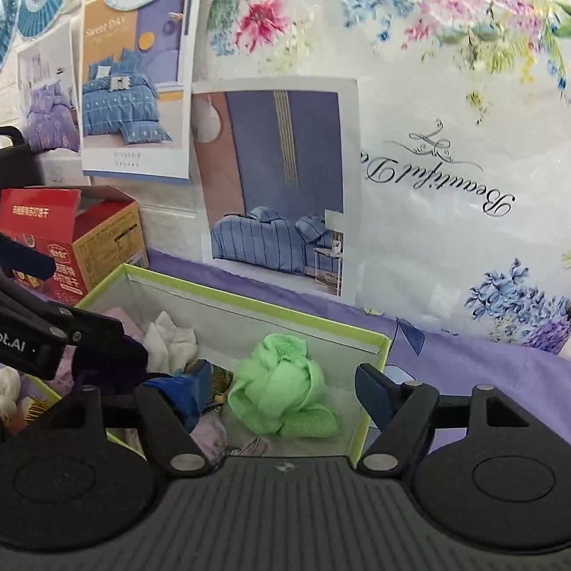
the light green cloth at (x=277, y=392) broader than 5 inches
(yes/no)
No.
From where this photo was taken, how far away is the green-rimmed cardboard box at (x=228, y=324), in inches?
The depth is 11.9 inches.
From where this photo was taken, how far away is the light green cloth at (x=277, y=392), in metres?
About 0.248 metres.
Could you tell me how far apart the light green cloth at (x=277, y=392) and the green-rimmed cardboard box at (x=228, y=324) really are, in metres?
About 0.086 metres.
